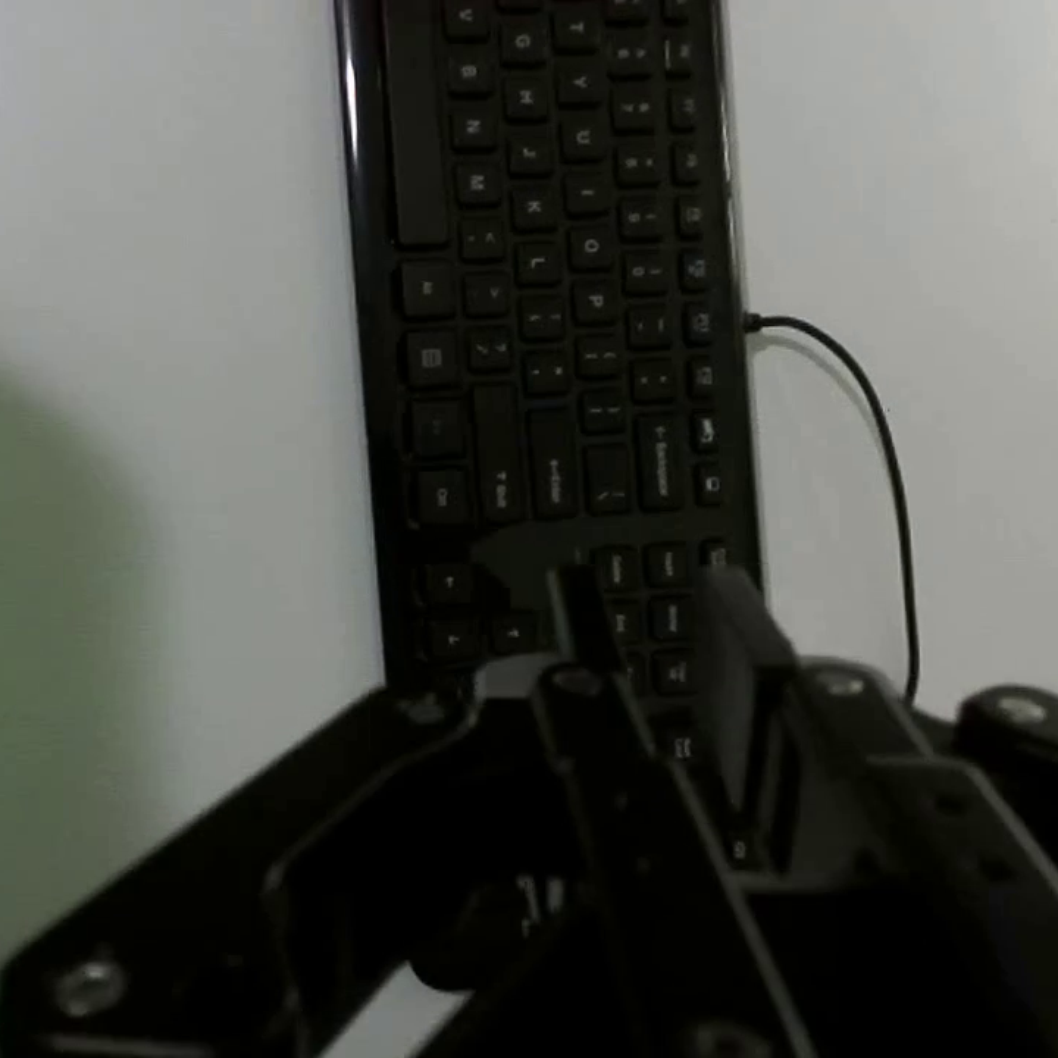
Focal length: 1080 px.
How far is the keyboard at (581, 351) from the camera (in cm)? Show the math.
Physical size ≈ 13.4 cm
Edges: (361, 368), (741, 340)
Size in the image = √((741 - 361)² + (368 - 340)²) = 381 px
Distance = focal length × physical size / size in the image = 1080 × 13.4 / 381 = 38.0 cm
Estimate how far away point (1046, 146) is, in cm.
42.6
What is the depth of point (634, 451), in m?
0.376
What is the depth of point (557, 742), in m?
0.115
